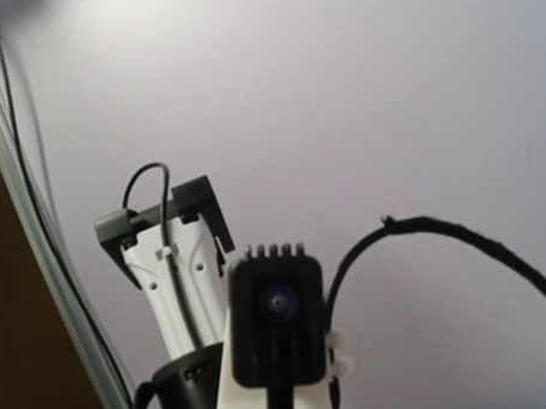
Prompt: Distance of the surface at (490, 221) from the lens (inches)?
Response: 28.2 inches

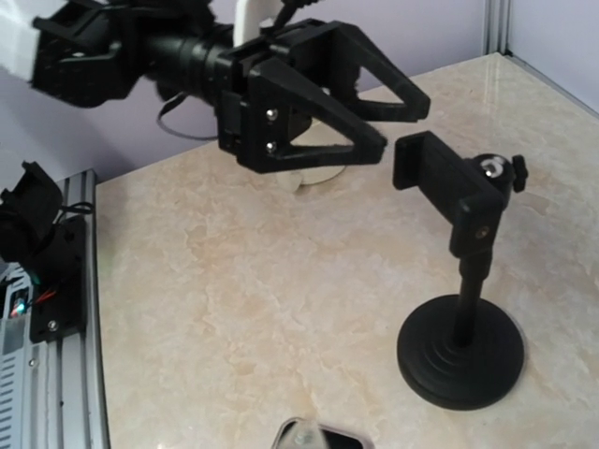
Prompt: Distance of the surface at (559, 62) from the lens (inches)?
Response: 27.1 inches

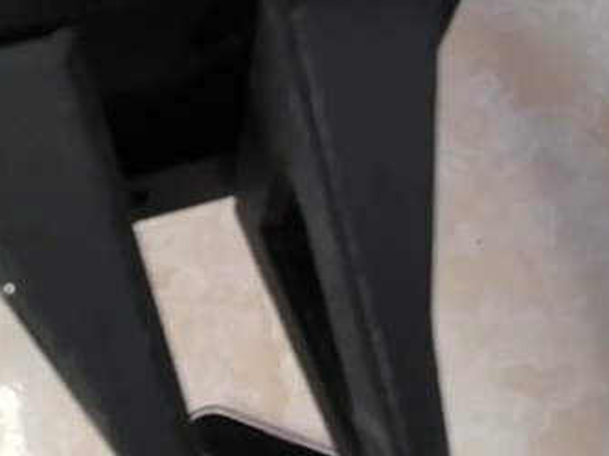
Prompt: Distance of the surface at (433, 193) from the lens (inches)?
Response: 4.4 inches

